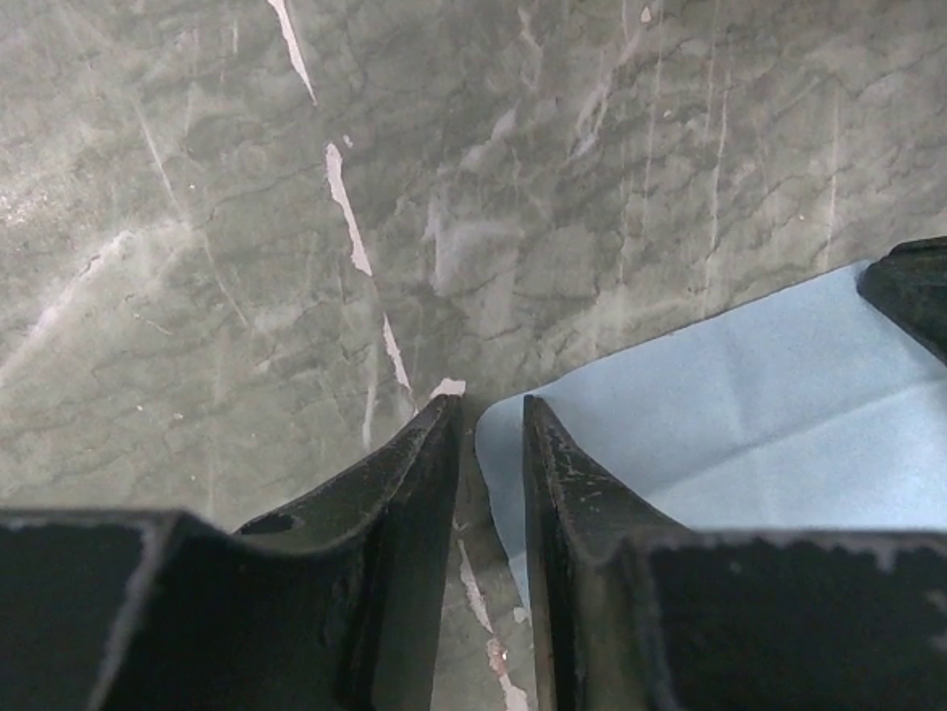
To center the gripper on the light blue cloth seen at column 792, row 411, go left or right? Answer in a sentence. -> From the hand's current position, the light blue cloth is to the right.
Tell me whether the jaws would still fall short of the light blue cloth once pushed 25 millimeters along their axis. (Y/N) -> N
